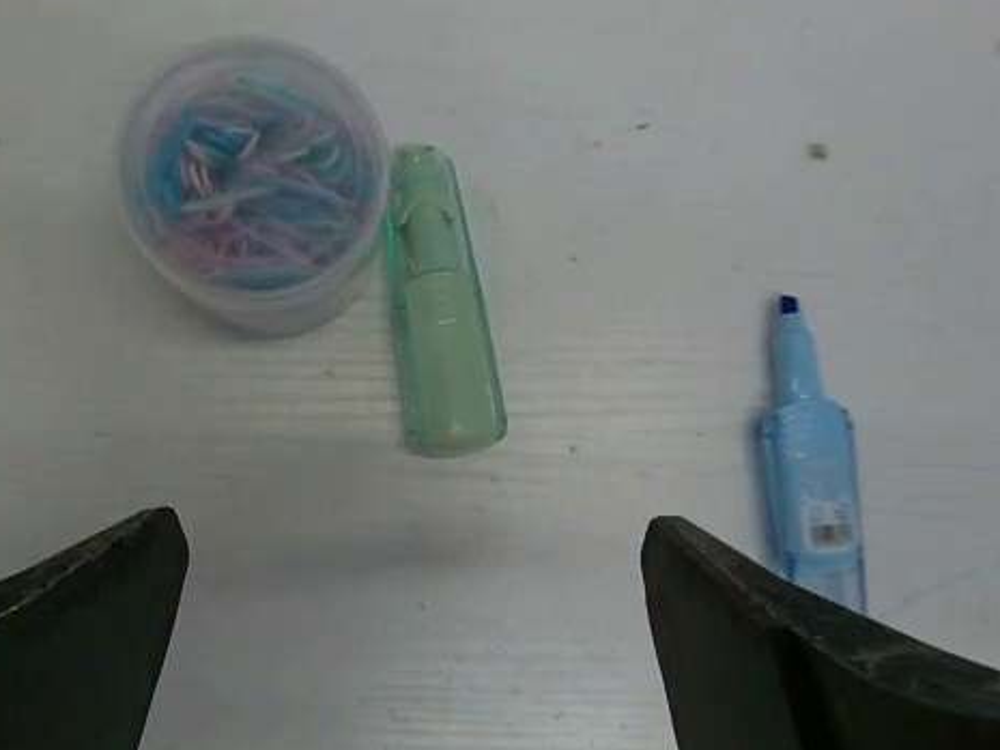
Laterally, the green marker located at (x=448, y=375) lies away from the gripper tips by 7 mm right.
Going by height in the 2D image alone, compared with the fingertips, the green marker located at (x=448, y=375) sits higher.
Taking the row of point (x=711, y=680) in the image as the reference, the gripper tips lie above it.
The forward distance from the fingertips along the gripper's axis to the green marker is 75 mm.
